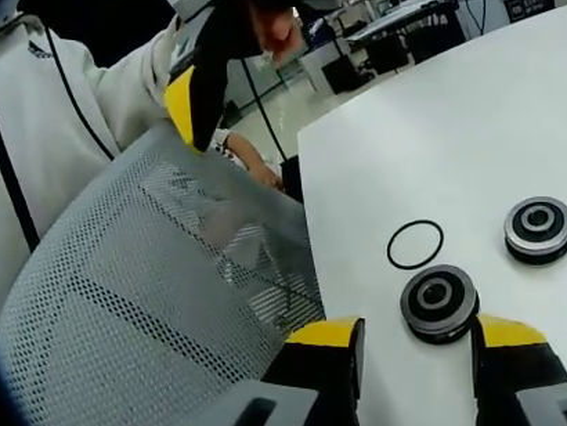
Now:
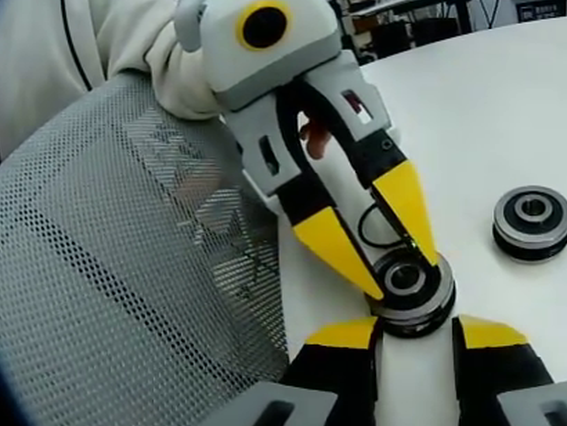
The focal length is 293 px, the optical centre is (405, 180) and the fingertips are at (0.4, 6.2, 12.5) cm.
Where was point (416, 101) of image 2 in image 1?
[419, 122]
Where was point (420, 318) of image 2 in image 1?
[451, 326]
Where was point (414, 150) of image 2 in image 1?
[424, 173]
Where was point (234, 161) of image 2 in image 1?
[251, 197]
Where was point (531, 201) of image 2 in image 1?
[535, 212]
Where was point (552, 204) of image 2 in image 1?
[554, 212]
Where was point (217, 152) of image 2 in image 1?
[234, 192]
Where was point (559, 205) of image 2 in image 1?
[560, 212]
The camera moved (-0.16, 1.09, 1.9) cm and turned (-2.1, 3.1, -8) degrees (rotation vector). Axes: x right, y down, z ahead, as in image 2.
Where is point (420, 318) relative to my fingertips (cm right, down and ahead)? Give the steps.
Same point in image 1: (451, 326)
Lens distortion: too large to triangulate
Depth by eye ≈ 11.2 cm
Right of the camera ≈ 0.6 cm
Down from the camera ≈ 5.7 cm
From the fingertips = (right, down, depth) − fingertips = (0.6, 5.7, 11.2) − (0.4, 6.2, 12.5) = (0.2, -0.5, -1.3) cm
If I closed now, would that point be between the fingertips? yes
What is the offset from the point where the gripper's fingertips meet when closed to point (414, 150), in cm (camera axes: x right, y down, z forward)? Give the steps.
Same point in image 1: (424, 173)
Lens distortion: small
Without the rotation = (424, 173) rotated by (2.1, -3.1, 8) degrees = (410, 164)
Parallax in y = 164 − 150 = 14 px
Pixels from centre = 164 − 180 = -16 px
Depth = (focal length × move down − pixels from centre × move ahead) ÷ parallax = (293 × 1.09 − (-16) × 1.9) ÷ 14 = (319.37 − (-30.4)) ÷ 14 = 349.77 ÷ 14 = 25.0 cm
Right of the camera = (x − centre x) × depth ÷ focal length = (414 − 405) × 25.0 ÷ 293 = 0.8 cm
Down from the camera = (y − centre y) × depth ÷ focal length = (150 − 180) × 25.0 ÷ 293 = -2.6 cm
From the fingertips = (right, down, depth) − fingertips = (0.8, -2.6, 25.0) − (0.4, 6.2, 12.5) = (0.4, -8.8, 12.5) cm
If I closed now, would that point be between the fingertips? no
